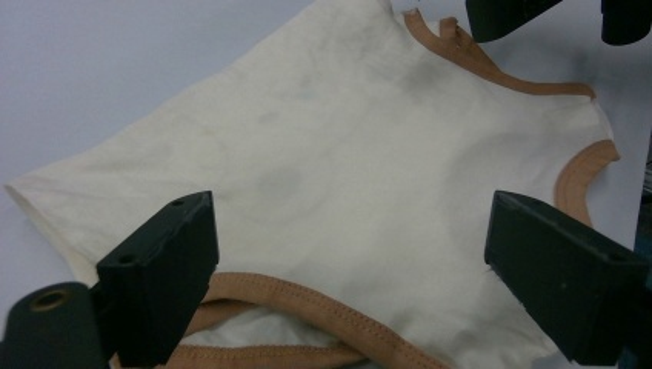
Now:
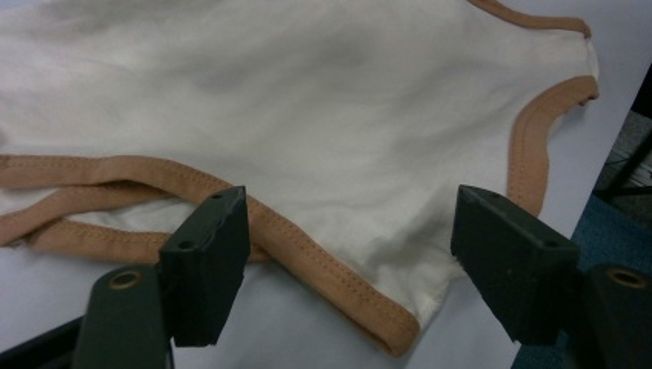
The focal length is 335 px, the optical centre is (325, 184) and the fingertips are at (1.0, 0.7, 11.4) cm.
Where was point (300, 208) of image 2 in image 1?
[384, 308]
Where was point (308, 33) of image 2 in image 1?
[347, 128]
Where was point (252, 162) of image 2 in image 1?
[328, 264]
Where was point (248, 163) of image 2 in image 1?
[324, 267]
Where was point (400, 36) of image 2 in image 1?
[428, 119]
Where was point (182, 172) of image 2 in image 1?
[272, 286]
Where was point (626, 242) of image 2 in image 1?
out of view
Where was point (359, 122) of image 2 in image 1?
[412, 211]
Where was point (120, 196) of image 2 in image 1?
[216, 312]
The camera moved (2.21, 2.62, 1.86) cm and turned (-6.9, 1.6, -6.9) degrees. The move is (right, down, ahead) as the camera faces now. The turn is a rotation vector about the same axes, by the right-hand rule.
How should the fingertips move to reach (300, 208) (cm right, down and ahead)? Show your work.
In image 1: (384, 308)
Lens distortion: small
Corrected for the turn = (384, 308) rotated by (6.9, -1.6, 6.9) degrees = (360, 269)
Parallax in y = 269 - 208 = 61 px
Pixels from centre = 269 - 184 = 85 px
Depth = (focal length * move down - pixels from centre * move ahead) / parallax = (335 * 2.62 - 85 * 1.86) / 61 = (877.7 - 158.1) / 61 = 719.6 / 61 = 11.8 cm
Right of the camera = (x - centre x) * depth / focal length = (300 - 325) * 11.8 / 335 = -0.9 cm
Down from the camera = (y - centre y) * depth / focal length = (208 - 184) * 11.8 / 335 = 0.8 cm
Offset = (right, down, depth) - fingertips = (-0.9, 0.8, 11.8) - (1.0, 0.7, 11.4) = (-1.9, 0.1, 0.4) cm
Between the fingers? yes
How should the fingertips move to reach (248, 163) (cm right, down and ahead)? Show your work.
In image 1: (324, 267)
Lens distortion: small
Corrected for the turn = (324, 267) rotated by (6.9, -1.6, 6.9) degrees = (307, 224)
Parallax in y = 224 - 163 = 61 px
Pixels from centre = 224 - 184 = 40 px
Depth = (focal length * move down - pixels from centre * move ahead) / parallax = (335 * 2.62 - 40 * 1.86) / 61 = (877.7 - 74.4) / 61 = 803.3 / 61 = 13.2 cm
Right of the camera = (x - centre x) * depth / focal length = (248 - 325) * 13.2 / 335 = -3.0 cm
Down from the camera = (y - centre y) * depth / focal length = (163 - 184) * 13.2 / 335 = -0.8 cm
Offset = (right, down, depth) - fingertips = (-3.0, -0.8, 13.2) - (1.0, 0.7, 11.4) = (-4.0, -1.5, 1.8) cm
Between the fingers? no
